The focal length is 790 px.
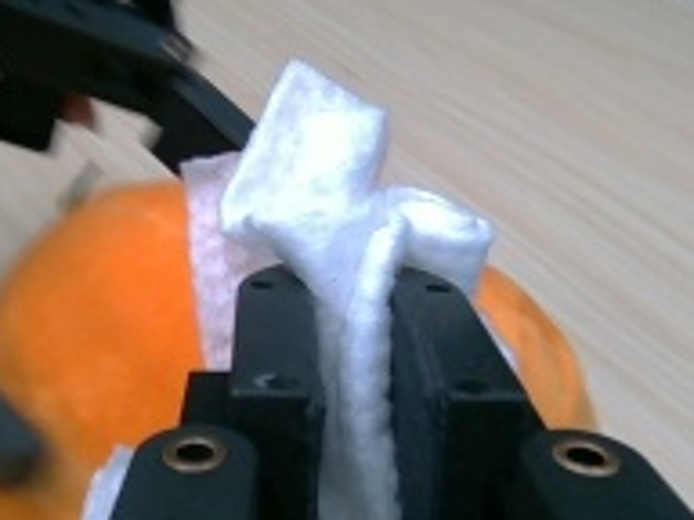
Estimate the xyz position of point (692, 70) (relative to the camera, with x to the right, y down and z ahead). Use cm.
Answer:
(19.1, -10.6, 46.1)

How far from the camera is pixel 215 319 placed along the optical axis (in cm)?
11.4

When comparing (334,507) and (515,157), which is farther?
(515,157)

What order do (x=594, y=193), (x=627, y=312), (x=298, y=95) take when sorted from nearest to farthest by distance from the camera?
(x=298, y=95), (x=627, y=312), (x=594, y=193)

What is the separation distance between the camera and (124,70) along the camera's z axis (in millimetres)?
169

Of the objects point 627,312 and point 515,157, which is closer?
point 627,312

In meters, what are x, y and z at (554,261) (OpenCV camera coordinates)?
(0.082, 0.001, 0.325)

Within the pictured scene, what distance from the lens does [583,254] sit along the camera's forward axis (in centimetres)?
32.9

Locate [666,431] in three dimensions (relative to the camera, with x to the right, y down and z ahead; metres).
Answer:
(0.102, 0.056, 0.265)

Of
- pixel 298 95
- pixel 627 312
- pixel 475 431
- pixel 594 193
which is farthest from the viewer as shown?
pixel 594 193

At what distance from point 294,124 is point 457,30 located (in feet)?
1.224

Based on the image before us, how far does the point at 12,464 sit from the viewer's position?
103mm

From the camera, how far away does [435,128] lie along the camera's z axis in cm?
39.4

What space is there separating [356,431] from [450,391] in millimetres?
21

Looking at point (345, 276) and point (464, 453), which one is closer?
point (464, 453)

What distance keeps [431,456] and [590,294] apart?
251 mm

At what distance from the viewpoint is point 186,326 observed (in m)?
0.115

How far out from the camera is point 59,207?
0.324m

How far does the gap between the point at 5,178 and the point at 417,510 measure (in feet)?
1.010

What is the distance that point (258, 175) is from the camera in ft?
0.403

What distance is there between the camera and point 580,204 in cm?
35.6
